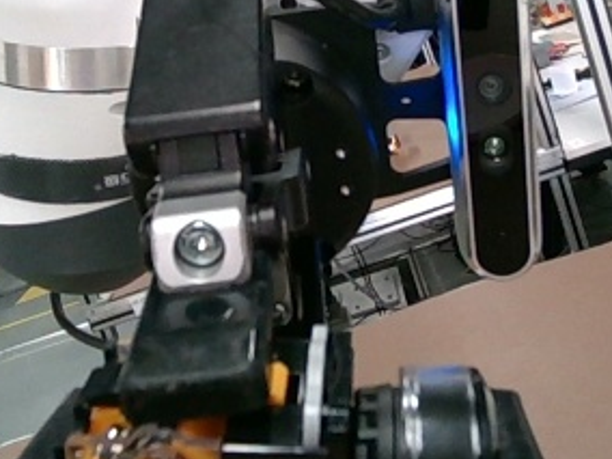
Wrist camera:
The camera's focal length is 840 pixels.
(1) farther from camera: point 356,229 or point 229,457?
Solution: point 356,229
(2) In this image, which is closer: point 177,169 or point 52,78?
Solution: point 177,169
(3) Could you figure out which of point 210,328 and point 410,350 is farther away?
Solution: point 410,350
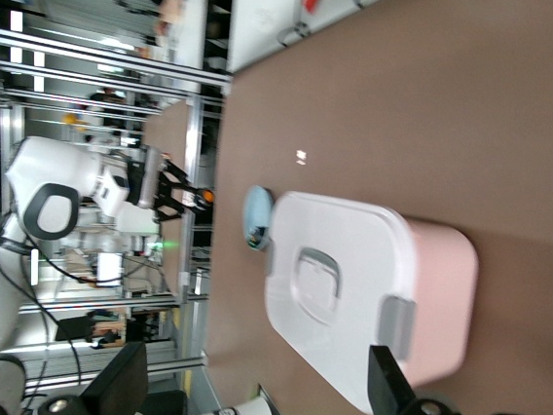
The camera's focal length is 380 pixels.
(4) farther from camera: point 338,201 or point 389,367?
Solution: point 338,201
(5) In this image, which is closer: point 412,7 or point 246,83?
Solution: point 412,7
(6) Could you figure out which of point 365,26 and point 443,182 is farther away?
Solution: point 365,26
